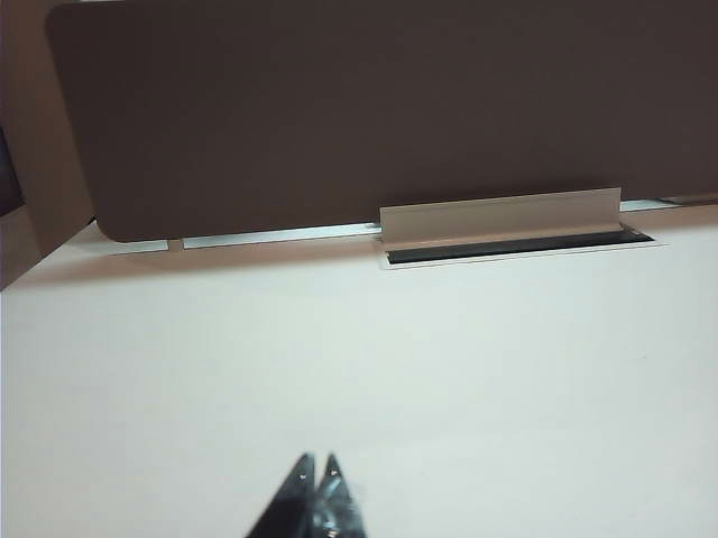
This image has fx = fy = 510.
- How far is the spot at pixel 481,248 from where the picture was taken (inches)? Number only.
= 29
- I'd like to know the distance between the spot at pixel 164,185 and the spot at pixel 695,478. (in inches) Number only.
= 29
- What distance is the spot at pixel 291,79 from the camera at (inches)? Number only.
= 28
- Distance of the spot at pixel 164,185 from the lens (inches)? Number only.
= 31
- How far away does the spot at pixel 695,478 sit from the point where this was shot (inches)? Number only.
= 13
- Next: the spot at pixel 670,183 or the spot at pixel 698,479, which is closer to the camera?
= spot at pixel 698,479
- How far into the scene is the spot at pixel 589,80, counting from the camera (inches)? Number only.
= 30
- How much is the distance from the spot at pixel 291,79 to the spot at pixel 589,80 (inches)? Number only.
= 17
